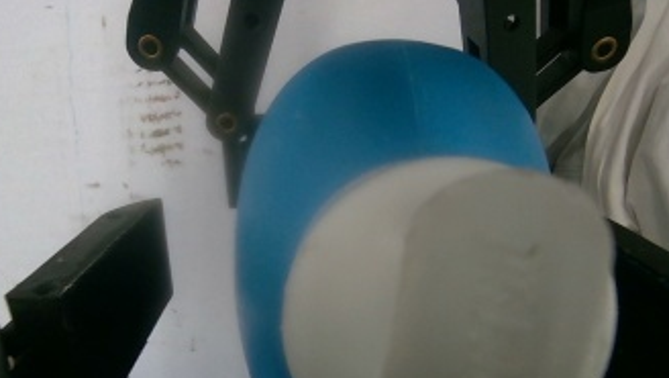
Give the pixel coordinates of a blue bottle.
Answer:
(382,168)

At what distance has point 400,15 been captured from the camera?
30.3 cm

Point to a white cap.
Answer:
(451, 311)

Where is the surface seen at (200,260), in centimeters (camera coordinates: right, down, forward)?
(-9.6, 5.1, 31.0)

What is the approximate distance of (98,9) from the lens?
295mm

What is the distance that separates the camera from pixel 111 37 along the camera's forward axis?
0.974 ft

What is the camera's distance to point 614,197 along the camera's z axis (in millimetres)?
408

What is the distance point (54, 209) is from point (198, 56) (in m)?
0.283

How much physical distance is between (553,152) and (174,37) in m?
0.474

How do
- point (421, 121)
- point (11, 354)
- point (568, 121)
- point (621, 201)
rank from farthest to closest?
point (568, 121)
point (621, 201)
point (11, 354)
point (421, 121)

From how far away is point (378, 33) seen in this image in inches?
11.95

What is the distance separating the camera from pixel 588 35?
0.266 feet

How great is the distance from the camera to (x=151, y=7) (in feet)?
0.237

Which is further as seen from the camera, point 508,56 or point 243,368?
point 243,368

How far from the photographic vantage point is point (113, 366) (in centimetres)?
8.9

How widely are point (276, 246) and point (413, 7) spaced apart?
29.1 centimetres

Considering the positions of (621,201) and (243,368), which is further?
(621,201)

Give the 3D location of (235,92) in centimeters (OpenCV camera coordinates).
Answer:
(-1.9, -1.8, 8.3)

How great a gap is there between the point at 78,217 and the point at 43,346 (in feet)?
0.874
